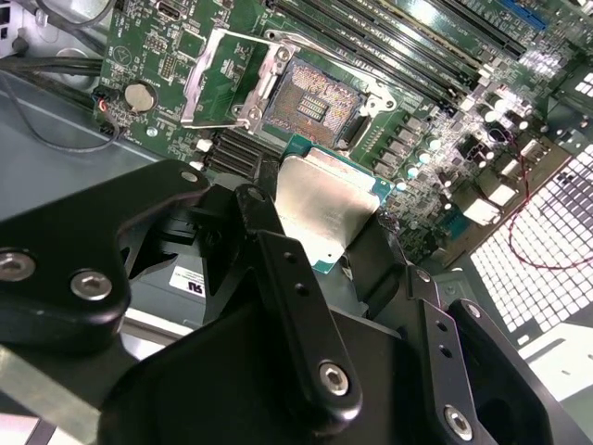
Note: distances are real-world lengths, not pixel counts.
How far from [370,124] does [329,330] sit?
21.8 cm

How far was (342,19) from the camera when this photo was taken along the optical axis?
0.23 m

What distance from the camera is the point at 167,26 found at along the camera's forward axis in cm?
23.7

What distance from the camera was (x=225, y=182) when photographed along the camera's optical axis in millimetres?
123

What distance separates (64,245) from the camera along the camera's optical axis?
6.7 centimetres

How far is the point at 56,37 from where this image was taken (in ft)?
0.85

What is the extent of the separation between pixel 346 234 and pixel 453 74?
0.532ft

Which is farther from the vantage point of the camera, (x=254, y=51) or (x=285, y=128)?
(x=285, y=128)

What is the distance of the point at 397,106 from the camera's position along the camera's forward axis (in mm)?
262

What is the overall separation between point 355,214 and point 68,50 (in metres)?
0.25

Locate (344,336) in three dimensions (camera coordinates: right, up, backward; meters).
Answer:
(0.011, -0.027, -0.086)

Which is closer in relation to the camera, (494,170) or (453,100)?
(453,100)

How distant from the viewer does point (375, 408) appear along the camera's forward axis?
0.07 meters

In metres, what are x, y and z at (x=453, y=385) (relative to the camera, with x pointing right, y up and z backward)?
(0.034, -0.035, -0.077)

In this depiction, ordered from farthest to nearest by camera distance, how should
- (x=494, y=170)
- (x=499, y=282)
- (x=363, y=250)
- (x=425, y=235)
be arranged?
(x=425, y=235) > (x=494, y=170) > (x=499, y=282) > (x=363, y=250)

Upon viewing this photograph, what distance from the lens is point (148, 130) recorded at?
27.8 cm

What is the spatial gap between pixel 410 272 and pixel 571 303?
5.91 inches

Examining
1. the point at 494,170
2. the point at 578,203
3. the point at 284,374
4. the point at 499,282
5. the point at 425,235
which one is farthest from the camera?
the point at 425,235

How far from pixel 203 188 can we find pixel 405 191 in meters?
0.23

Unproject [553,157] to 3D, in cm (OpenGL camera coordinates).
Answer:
(18.3, 4.5, -25.6)

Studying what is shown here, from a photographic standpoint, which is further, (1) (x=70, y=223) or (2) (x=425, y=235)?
(2) (x=425, y=235)

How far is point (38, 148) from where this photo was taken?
23.4 centimetres

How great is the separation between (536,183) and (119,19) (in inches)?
12.09
